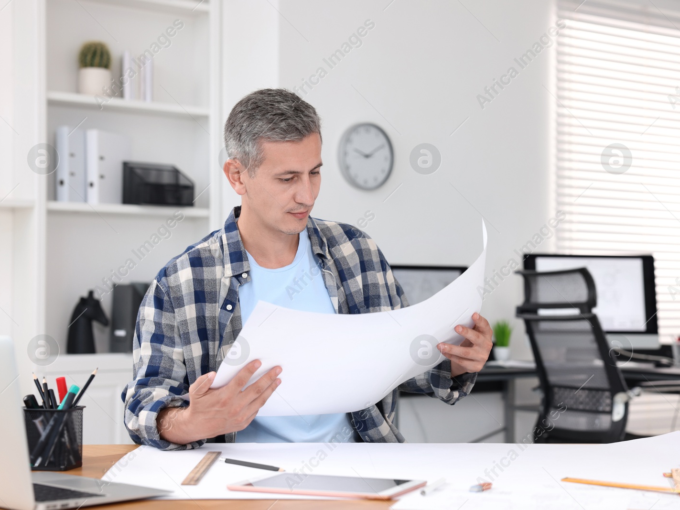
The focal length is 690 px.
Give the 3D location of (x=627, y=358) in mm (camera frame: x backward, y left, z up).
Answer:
(-3549, -1478, -531)

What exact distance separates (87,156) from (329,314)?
2416mm

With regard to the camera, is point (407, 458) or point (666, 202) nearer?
point (407, 458)

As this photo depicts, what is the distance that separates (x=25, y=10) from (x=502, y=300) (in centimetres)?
269

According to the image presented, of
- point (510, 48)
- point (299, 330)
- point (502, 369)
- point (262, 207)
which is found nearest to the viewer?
point (299, 330)

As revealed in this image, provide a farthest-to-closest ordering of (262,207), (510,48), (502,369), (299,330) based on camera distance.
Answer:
1. (510,48)
2. (502,369)
3. (262,207)
4. (299,330)

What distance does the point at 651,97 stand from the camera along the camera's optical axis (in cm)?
429

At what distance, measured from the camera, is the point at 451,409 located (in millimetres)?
3526

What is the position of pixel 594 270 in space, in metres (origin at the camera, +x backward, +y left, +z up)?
(-3.57, -1.32, -0.08)

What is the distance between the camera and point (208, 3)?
335 cm

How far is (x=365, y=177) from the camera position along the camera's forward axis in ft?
10.9

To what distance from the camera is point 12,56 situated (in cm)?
298

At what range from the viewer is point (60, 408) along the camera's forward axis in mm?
1028

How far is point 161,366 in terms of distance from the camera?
4.16 feet

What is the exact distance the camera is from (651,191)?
426 centimetres

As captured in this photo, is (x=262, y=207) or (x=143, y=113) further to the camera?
(x=143, y=113)

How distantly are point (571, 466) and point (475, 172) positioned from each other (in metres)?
2.75

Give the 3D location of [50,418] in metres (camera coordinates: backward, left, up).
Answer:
(-1.02, 0.43, -0.24)

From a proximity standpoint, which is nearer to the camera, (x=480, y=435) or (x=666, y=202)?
(x=480, y=435)

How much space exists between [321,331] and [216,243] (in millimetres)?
502

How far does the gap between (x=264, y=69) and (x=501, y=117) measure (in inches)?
53.7

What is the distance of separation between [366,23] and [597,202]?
5.85 ft

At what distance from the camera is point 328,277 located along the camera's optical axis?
148 cm
